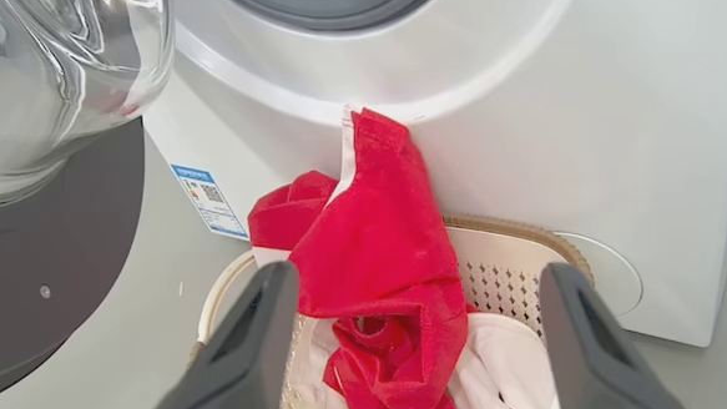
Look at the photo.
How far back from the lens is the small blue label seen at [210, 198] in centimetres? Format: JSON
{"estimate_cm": 77.2}
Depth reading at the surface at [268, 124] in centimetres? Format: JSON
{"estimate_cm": 60.0}
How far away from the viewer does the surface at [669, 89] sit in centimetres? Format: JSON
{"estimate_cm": 37.3}
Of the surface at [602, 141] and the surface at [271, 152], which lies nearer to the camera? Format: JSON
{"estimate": "surface at [602, 141]"}
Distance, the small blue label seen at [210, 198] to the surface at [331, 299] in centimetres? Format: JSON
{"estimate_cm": 33.2}
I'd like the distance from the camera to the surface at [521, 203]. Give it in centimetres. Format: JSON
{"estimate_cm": 50.1}
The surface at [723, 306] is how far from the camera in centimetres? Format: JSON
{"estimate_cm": 56.2}
